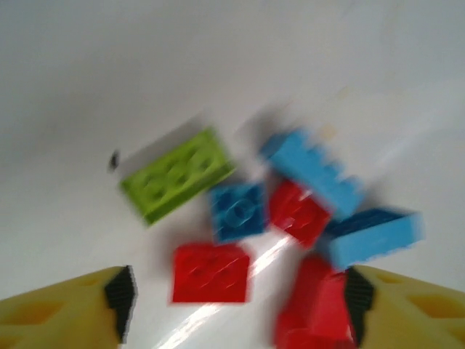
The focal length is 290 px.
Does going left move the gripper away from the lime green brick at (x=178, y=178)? no
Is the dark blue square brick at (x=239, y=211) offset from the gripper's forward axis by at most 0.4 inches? no
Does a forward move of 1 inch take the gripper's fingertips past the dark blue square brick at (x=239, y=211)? no
